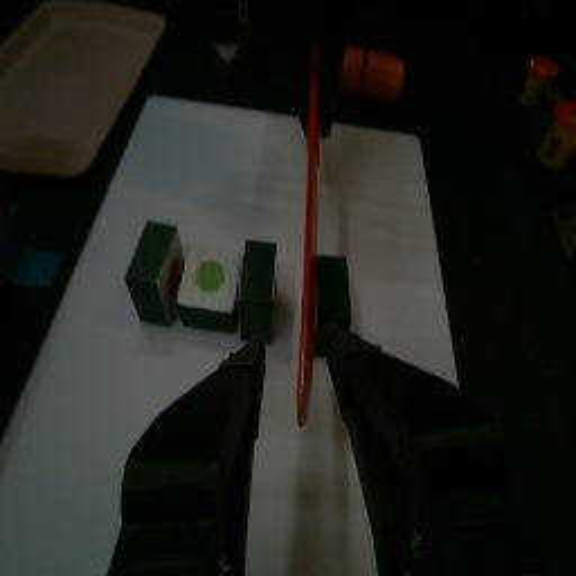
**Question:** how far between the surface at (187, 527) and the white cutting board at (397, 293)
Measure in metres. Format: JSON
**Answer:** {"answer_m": 0.221}

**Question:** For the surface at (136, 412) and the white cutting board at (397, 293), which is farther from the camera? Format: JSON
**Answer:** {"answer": "white cutting board at (397, 293)"}

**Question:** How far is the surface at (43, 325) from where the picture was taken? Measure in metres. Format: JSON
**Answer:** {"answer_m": 0.232}

